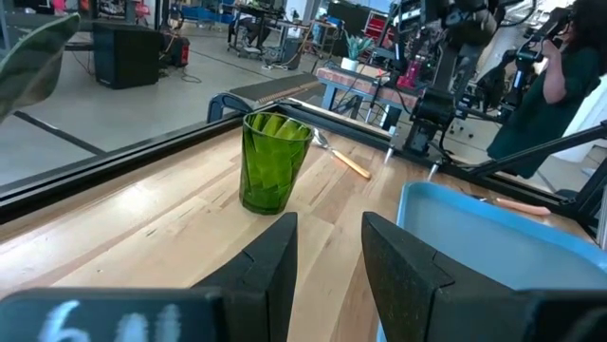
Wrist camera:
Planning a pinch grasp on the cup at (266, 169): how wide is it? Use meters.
0.075 meters, roughly.
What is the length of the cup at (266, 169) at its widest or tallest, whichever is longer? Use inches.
My estimate is 5.3 inches.
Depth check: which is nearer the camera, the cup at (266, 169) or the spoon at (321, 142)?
I'd say the cup.
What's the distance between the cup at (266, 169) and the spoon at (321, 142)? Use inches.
Best guess: 12.9 inches.
